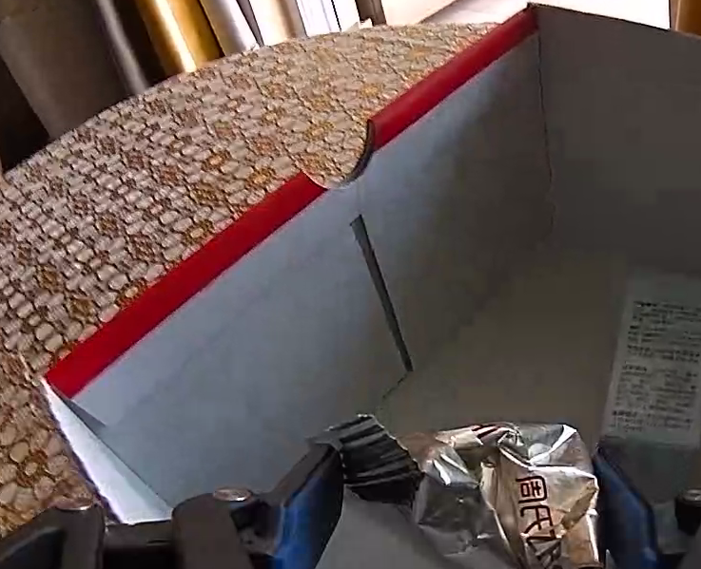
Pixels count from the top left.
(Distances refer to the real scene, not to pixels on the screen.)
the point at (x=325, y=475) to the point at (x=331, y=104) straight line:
341 mm
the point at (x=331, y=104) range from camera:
436 mm
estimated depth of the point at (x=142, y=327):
173 mm
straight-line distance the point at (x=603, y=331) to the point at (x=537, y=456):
130 mm
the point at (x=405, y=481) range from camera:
132 mm
